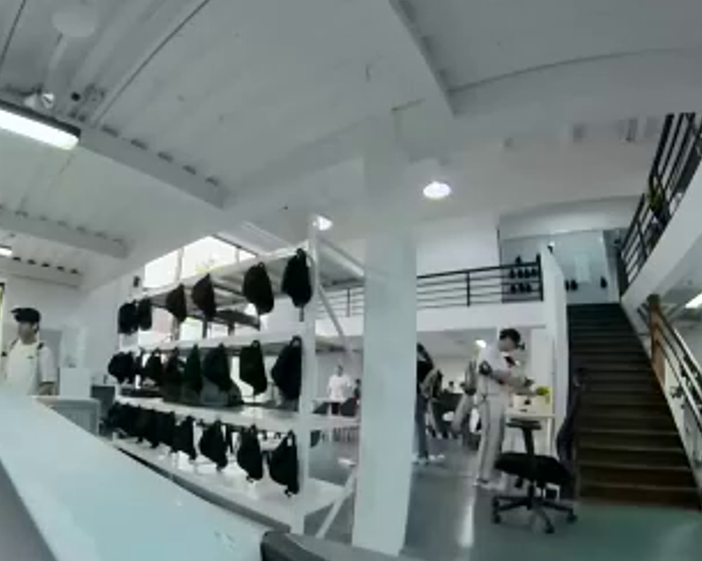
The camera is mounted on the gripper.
Is the surface at (109,164) at a shallower depth than the surface at (208,210)? Yes or no?
=> yes
Who's farther from the camera here, the surface at (304,97) or the surface at (268,47)?
=> surface at (304,97)
Between the surface at (362,60) and the surface at (123,162), which is at greater depth?
=> surface at (123,162)
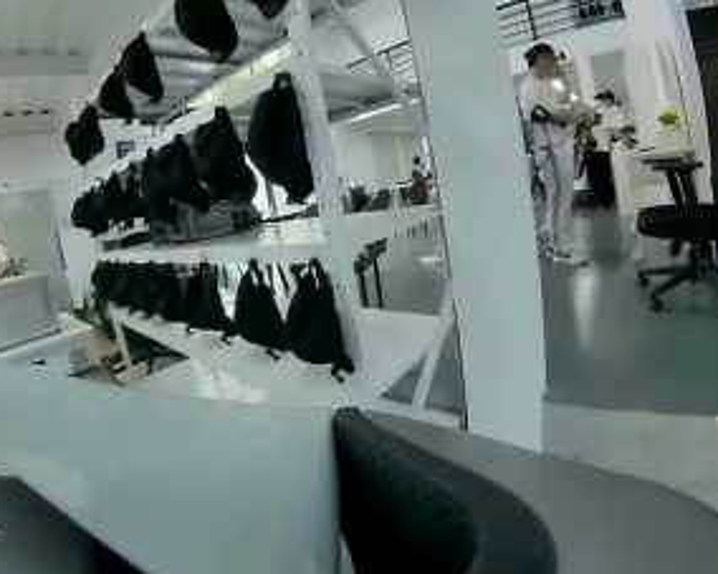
Is the surface at (663,122) at a shallower depth than the surface at (59,173)? Yes or no?
=> yes
Who's farther from the camera here, the surface at (18,173) or the surface at (681,352)?
=> surface at (18,173)
Between the surface at (49,64) and the surface at (663,304), which is at greater depth?
=> surface at (49,64)
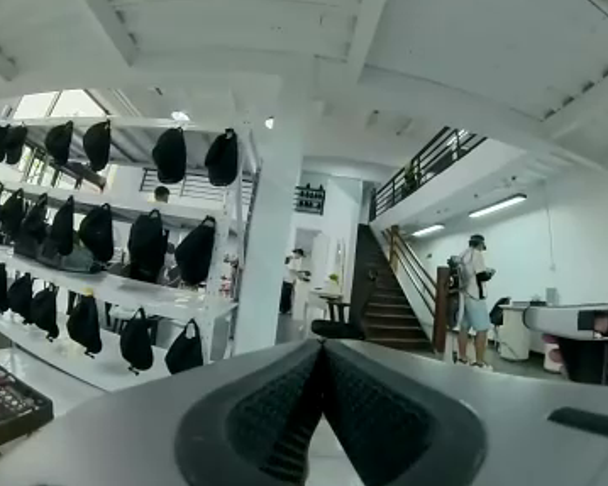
Is the surface at (437,85) at a shallower depth than the surface at (539,268)? Yes or no?
=> yes
Who's farther from the camera here, the surface at (315,302) or the surface at (302,139)?
=> surface at (315,302)
Between the surface at (249,51) and the surface at (498,26), which is at greater depth?
=> surface at (249,51)
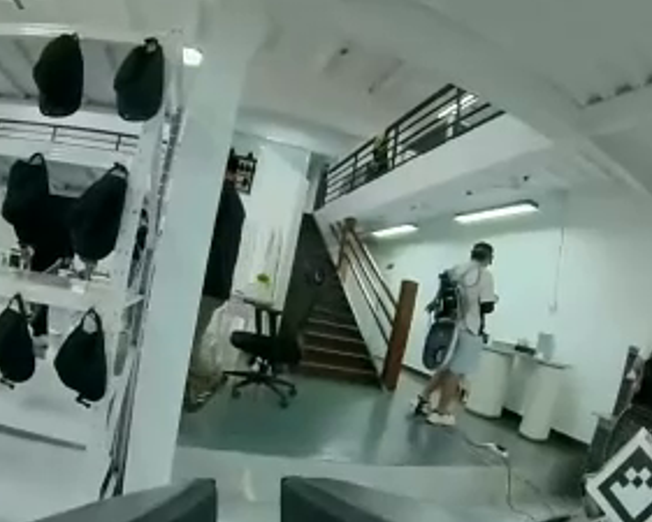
Is the surface at (411,488) at a shallower depth than the surface at (261,516)? Yes or no?
=> no
Who's farther from the camera here, the surface at (367,402) or the surface at (349,323)?
=> surface at (349,323)
Between the surface at (397,451) and the surface at (553,346), which is at greater depth?
=> surface at (553,346)
